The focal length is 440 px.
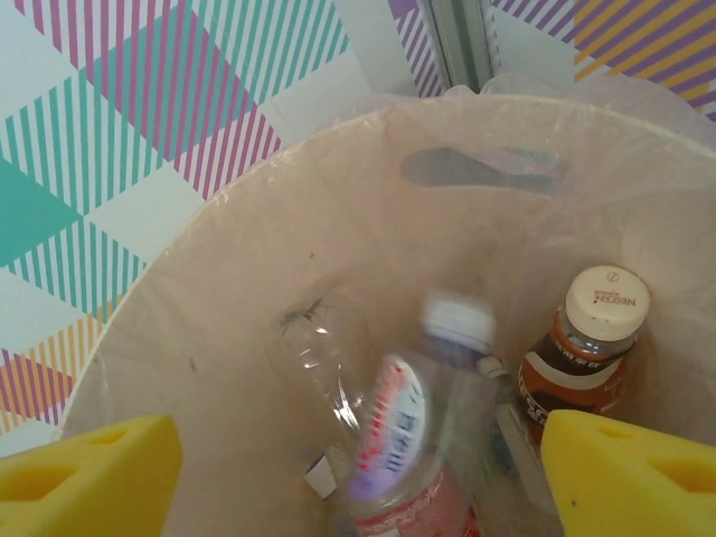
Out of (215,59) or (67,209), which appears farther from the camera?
(67,209)

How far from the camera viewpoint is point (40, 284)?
400 millimetres

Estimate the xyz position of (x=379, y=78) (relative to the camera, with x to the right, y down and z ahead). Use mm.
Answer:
(23, -162, 372)

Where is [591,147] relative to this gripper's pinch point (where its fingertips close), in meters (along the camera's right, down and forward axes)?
(0.093, -0.084, 0.080)

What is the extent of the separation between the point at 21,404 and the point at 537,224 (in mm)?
577

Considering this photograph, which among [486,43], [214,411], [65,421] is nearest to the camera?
[65,421]

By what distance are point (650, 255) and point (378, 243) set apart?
0.142 meters

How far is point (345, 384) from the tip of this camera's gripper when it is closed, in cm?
17.3

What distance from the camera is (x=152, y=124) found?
336 mm

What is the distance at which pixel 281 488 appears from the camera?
11.13 inches

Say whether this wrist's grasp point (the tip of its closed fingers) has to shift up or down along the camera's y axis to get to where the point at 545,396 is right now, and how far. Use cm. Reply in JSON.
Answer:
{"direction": "down", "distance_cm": 3.1}

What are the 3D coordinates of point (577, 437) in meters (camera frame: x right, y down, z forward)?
(0.041, 0.031, 0.079)

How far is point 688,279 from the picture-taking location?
0.171 metres

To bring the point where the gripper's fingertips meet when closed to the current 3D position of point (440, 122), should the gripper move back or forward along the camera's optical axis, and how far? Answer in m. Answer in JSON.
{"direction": "forward", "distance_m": 0.105}

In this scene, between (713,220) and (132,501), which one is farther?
(713,220)

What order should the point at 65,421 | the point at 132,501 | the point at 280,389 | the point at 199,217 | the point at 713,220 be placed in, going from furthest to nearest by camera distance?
the point at 280,389, the point at 199,217, the point at 65,421, the point at 713,220, the point at 132,501

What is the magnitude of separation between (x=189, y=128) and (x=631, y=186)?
1.007 ft

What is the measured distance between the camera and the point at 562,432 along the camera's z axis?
8.5 centimetres

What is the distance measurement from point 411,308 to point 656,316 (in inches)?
6.00

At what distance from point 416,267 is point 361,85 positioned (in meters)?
0.177

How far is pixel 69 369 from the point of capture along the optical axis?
487mm

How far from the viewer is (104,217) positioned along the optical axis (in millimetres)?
375

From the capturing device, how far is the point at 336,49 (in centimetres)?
34.3

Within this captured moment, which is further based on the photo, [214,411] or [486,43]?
[486,43]

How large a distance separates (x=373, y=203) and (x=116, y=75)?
20.9 cm

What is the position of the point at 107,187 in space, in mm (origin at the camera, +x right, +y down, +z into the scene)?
(-201, -68, 358)

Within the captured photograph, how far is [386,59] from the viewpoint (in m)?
0.362
